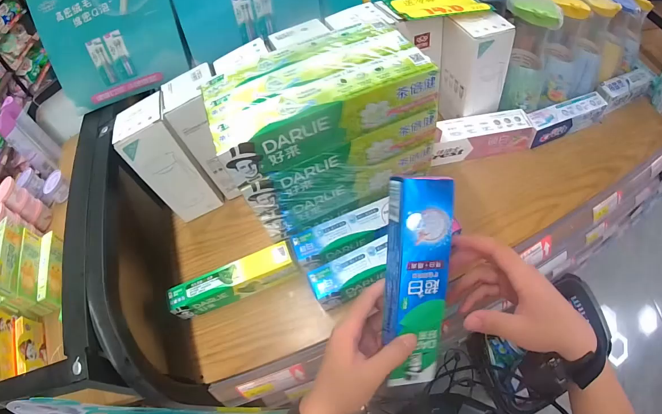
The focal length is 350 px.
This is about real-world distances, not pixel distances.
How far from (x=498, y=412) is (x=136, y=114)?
709 millimetres

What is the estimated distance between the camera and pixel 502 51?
16.00 inches

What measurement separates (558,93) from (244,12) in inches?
21.04

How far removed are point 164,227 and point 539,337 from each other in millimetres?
654

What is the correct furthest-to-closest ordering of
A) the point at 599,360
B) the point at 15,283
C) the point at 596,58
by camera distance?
the point at 596,58 → the point at 15,283 → the point at 599,360

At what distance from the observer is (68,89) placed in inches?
16.76

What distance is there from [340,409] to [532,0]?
55.7cm

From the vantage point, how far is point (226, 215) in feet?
1.815

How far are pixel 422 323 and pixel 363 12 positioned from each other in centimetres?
39.7

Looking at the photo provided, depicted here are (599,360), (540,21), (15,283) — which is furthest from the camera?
(15,283)

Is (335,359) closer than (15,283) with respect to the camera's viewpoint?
Yes

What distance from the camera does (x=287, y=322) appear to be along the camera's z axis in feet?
1.428

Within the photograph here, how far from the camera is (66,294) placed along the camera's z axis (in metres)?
0.301

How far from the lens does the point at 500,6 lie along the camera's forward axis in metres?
0.437

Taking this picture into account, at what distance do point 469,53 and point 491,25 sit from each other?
55 mm

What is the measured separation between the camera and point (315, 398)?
11.68 inches

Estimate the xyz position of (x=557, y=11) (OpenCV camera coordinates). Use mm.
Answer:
(305, -270, 344)

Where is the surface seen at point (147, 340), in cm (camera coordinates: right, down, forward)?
(-28.7, 20.5, 46.2)

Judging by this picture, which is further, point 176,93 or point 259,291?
point 259,291

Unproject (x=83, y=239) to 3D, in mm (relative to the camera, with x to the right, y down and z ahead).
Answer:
(-293, 35, 338)

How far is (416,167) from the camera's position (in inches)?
18.06

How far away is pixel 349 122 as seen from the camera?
340mm

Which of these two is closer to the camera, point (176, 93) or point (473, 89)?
point (176, 93)
